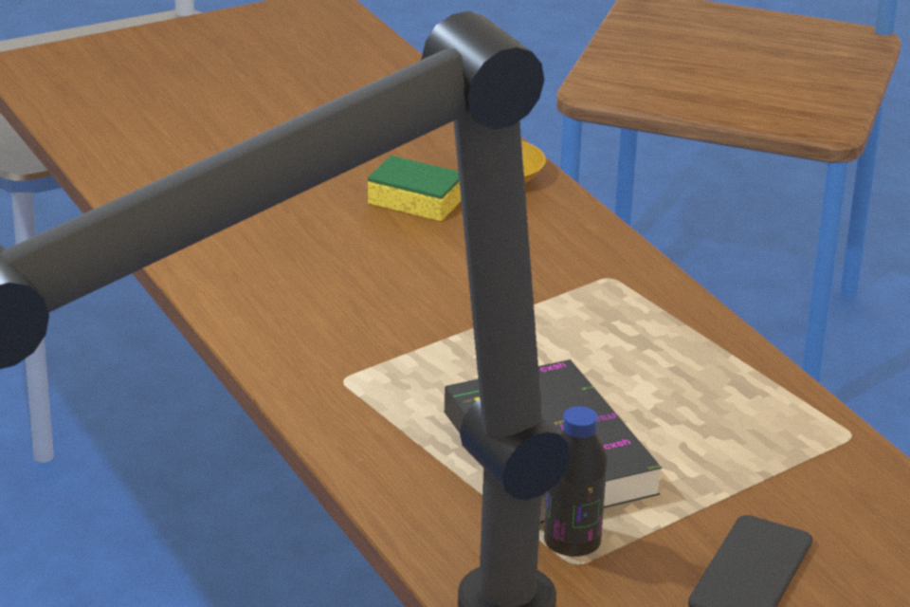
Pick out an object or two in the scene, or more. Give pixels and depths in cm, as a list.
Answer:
- bottle (578,489): 205.1 cm

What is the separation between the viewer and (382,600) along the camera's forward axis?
9.908 ft

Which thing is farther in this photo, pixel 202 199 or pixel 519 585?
pixel 519 585

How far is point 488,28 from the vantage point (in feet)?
5.570

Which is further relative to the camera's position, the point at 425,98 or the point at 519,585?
the point at 519,585

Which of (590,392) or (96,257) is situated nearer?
(96,257)

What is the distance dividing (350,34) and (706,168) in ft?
3.928

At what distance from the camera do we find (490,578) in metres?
1.964

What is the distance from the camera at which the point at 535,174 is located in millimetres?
2666

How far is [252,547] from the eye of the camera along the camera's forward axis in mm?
3109

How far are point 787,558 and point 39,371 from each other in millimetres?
1411

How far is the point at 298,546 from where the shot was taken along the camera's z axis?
3114mm

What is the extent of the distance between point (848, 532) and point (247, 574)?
1.135 metres

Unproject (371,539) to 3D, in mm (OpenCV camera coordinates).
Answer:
(-77, 215, 2106)

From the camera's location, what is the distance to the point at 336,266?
8.268 ft

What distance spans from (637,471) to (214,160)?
70.1 centimetres

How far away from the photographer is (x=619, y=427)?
2213mm

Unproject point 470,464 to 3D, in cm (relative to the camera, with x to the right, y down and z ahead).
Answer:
(1.5, 15.4, 220.9)
